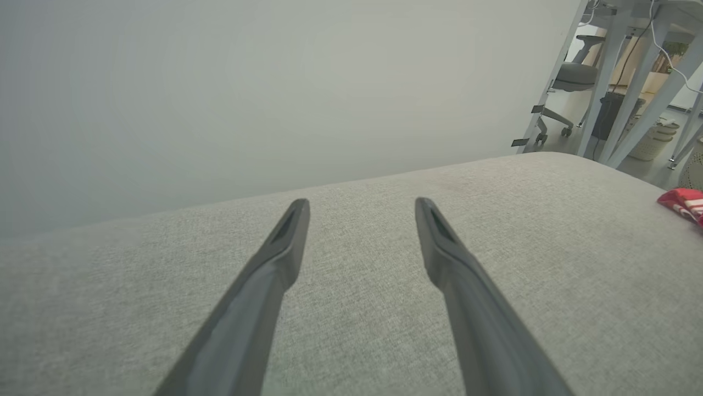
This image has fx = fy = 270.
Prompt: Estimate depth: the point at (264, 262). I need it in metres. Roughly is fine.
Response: Roughly 0.07 metres.

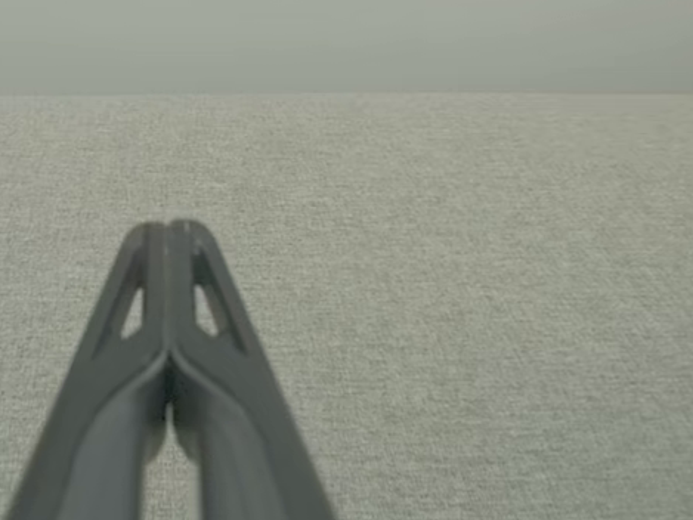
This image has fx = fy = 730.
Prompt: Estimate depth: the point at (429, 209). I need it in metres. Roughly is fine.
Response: Roughly 0.37 metres.

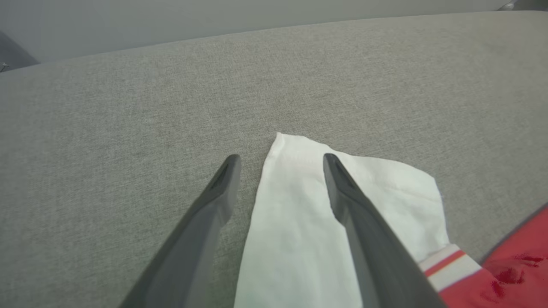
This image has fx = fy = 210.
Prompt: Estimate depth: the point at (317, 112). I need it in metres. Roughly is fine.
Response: Roughly 0.17 metres.

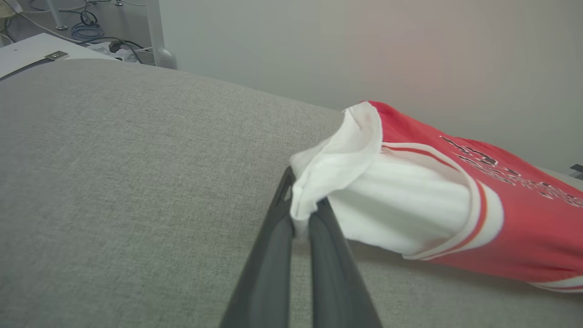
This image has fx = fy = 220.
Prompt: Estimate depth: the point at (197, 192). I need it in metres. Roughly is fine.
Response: Roughly 0.16 metres.

